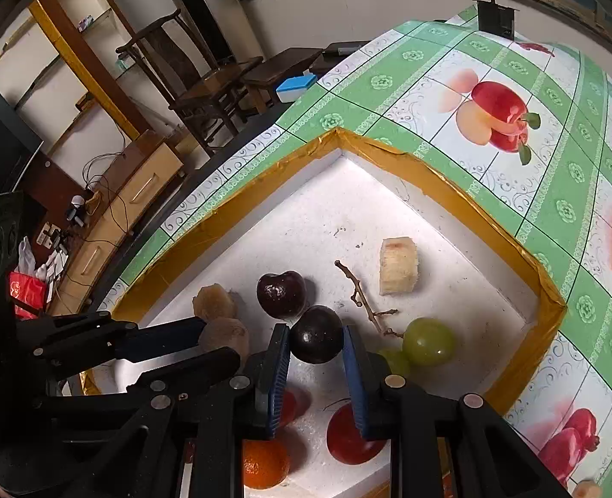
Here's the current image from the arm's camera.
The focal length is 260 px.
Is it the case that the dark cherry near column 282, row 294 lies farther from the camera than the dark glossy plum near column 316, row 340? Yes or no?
Yes.
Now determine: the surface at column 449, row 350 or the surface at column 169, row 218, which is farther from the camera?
The surface at column 169, row 218.
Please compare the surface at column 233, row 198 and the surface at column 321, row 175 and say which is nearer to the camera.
The surface at column 233, row 198.
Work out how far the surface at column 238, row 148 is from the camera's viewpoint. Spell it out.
Twenty-six centimetres.
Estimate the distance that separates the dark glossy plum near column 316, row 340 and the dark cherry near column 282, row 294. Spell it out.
Four centimetres.
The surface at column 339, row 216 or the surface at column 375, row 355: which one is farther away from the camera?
The surface at column 339, row 216.
